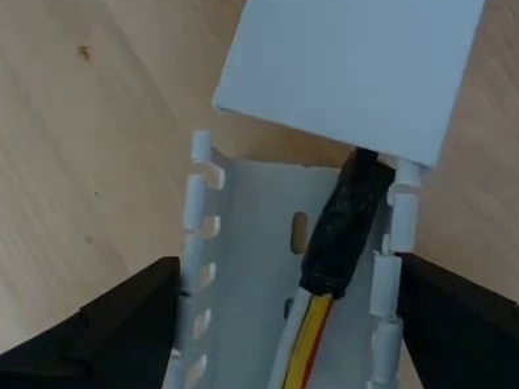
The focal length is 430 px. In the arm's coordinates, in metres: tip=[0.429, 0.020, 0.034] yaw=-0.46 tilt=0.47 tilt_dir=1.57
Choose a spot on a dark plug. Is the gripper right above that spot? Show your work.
Dark plug: pixel (339, 224)
Where the gripper would land: (293, 268)
Gap right in the picture ≈ 0.015 m
Gap up in the picture ≈ 0.013 m
Picture right, in the arm's axes = (cos(yaw), sin(yaw)) = (cos(-0.46), sin(-0.46)) = (0.896, -0.444)
Picture up, in the arm's axes = (-sin(yaw), cos(yaw)) = (0.444, 0.896)
Move = gap right × picture right + gap up × picture up = 0.015 × (0.896, -0.444) + 0.013 × (0.444, 0.896) = (0.019, 0.005) m
Target = tip + move = (0.429, 0.020) + (0.019, 0.005) = (0.448, 0.025) m
Distance to move = √(0.019² + 0.005²) = 0.01965 m
Lined up (within 0.02 m)? 0.01965 < 0.02, so yes
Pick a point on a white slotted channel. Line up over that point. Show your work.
White slotted channel: pixel (255, 263)
Where the gripper would land: (293, 268)
Gap right in the picture ≈ -0.011 m
Gap up in the picture ≈ 0.001 m
Picture right, in the arm's axes = (cos(yaw), sin(yaw)) = (cos(-0.46), sin(-0.46)) = (0.896, -0.444)
Picture up, in the arm's axes = (-sin(yaw), cos(yaw)) = (0.444, 0.896)
Move = gap right × picture right + gap up × picture up = -0.011 × (0.896, -0.444) + 0.001 × (0.444, 0.896) = (-0.009, 0.006) m
Target = tip + move = (0.429, 0.020) + (-0.009, 0.006) = (0.420, 0.026) m
Distance to move = √((-0.009)² + 0.006²) = 0.011 m
Already lined up (within 0.02 m)? 0.011 < 0.02, so yes
